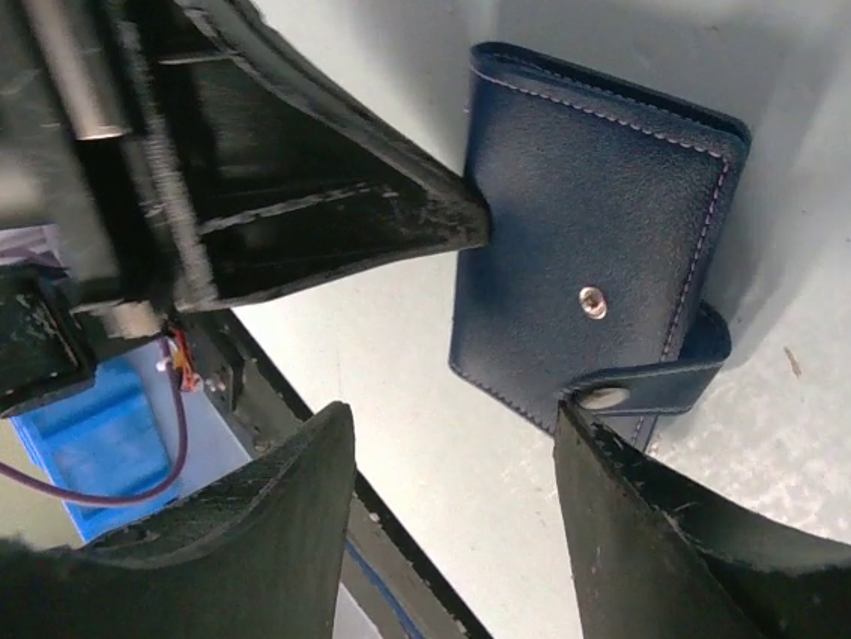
How far is it, along the gripper's heading, from the fingertips to the card holder at (603, 167)?
A) 41 mm
B) 29 mm
C) 20 mm

A)

For the next grasp on the card holder at (603, 167), shift left or shift right?
A) right
B) left

A)

